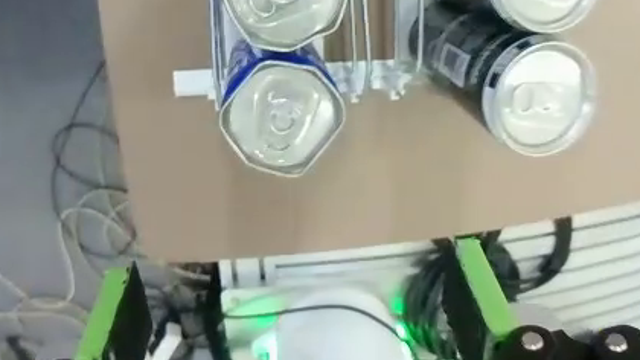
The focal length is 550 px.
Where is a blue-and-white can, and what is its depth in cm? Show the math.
Location: (281, 113)
Edge pixels: (222, 104), (345, 115)
Size in the image = √((345 − 222)² + (115 − 104)²) = 123 px
Actual size ≈ 5.2 cm
Distance from the camera = focal length × actual size / size in the image = 550 × 5.2 / 123 = 23.3 cm
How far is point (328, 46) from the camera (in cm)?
36.4
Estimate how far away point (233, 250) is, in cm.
41.0
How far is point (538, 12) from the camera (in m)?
0.217
